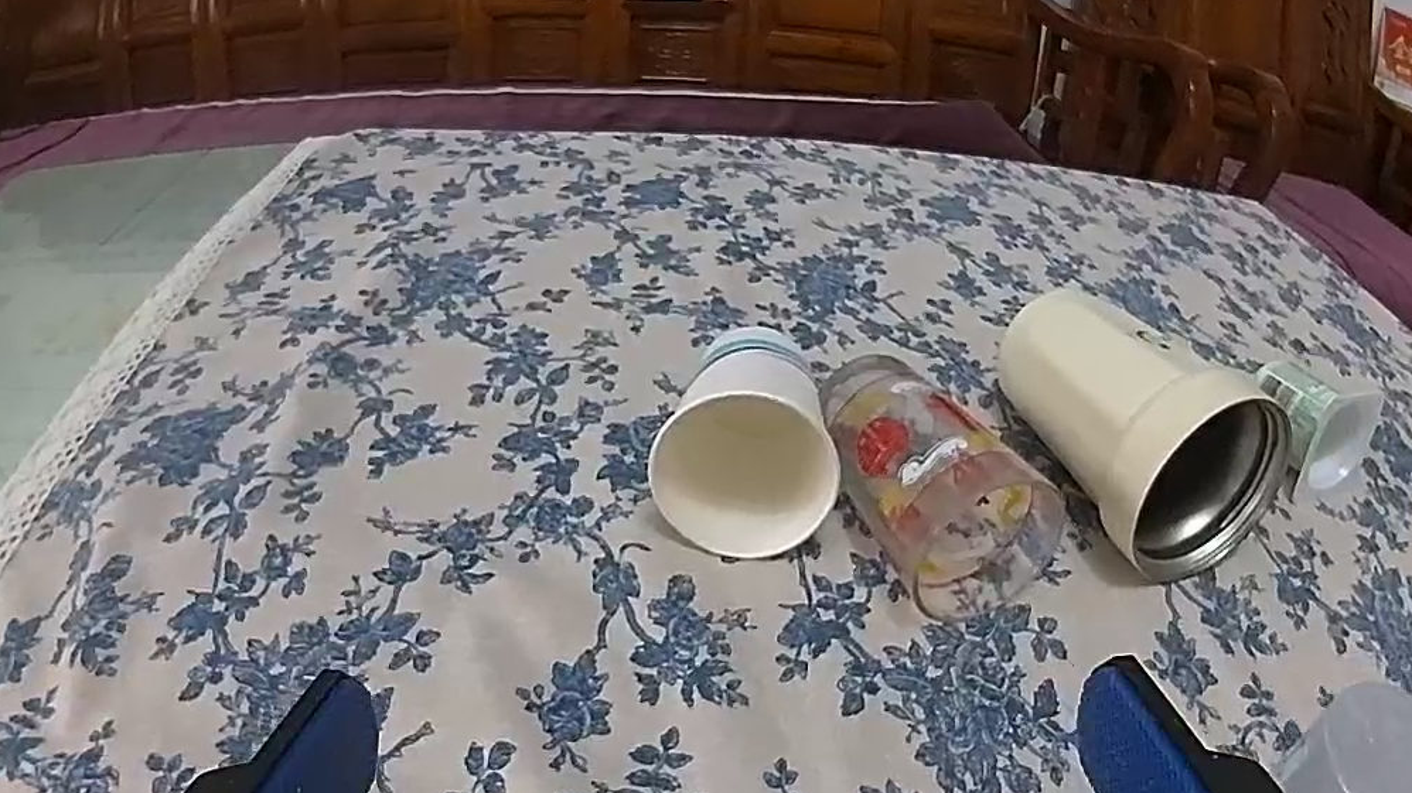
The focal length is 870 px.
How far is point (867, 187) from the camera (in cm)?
67.8
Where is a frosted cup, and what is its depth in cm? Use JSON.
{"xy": [1381, 764], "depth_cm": 17.0}
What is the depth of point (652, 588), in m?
0.317
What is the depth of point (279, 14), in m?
1.204
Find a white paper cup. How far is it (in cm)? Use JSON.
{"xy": [744, 477], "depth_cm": 32.4}
